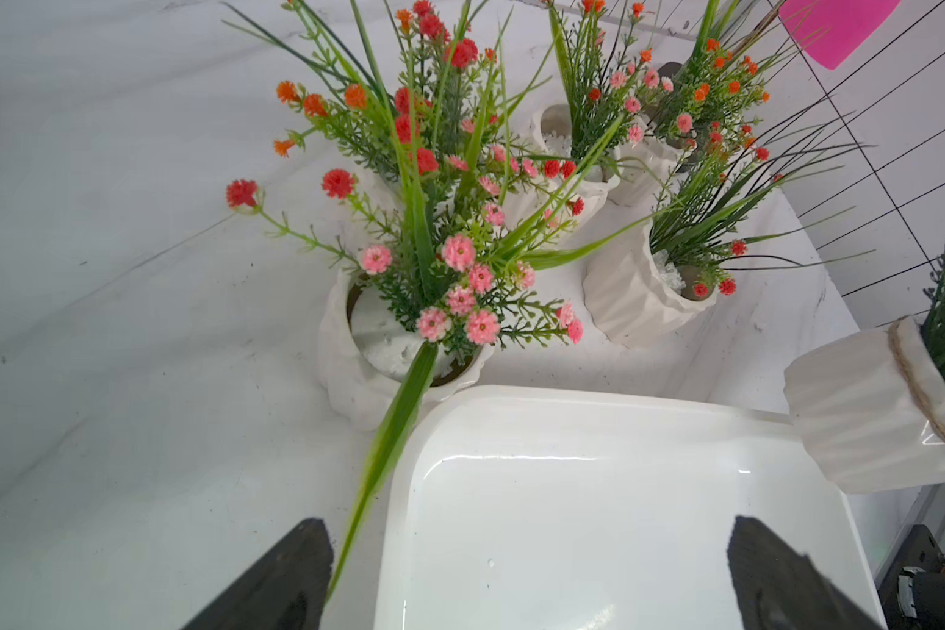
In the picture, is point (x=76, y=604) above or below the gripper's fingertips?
below
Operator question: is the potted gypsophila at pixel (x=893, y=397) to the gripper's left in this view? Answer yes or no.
no
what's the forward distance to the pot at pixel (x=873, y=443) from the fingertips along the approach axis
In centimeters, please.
roughly 12.0cm
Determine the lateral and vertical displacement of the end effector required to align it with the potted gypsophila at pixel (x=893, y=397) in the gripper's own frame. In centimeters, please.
right: 21.3cm; down: 6.3cm
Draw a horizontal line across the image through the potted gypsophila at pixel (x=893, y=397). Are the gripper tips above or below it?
below
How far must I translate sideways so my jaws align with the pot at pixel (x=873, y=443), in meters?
right: 0.210m
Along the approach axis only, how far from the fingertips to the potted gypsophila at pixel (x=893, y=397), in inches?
roughly 4.9in
